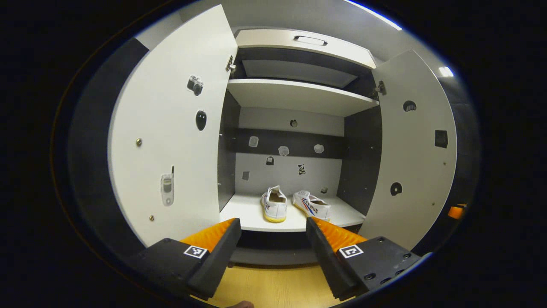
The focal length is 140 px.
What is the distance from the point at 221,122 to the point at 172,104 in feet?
0.769

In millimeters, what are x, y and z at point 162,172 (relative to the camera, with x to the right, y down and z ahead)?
(-139, 23, 128)

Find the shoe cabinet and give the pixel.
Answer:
(299, 40)

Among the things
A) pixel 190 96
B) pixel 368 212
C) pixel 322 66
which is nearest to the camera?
pixel 190 96

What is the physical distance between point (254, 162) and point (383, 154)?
19.69 inches

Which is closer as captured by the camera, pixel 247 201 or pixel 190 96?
pixel 190 96

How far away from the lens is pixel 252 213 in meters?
0.418

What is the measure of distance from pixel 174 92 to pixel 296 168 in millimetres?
551

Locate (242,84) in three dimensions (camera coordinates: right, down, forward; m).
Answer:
(-0.091, -0.238, 0.338)

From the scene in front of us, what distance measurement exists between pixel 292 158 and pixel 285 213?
11.46 inches

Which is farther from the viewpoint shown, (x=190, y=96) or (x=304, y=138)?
(x=304, y=138)

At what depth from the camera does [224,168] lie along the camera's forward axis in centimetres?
43.0

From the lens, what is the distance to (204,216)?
23.8 centimetres

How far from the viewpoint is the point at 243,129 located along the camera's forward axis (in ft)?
1.907

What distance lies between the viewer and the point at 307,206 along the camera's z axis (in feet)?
1.336

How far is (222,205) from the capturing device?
417 millimetres

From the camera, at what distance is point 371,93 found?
346 mm

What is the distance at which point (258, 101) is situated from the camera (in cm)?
49.6
